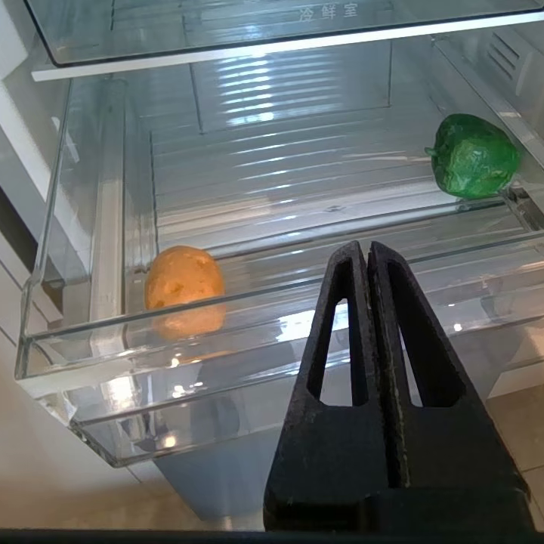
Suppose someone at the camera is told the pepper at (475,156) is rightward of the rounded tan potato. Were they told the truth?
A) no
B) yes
B
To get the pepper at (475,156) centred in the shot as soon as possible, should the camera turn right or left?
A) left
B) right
B
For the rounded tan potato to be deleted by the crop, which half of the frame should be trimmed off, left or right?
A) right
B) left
B
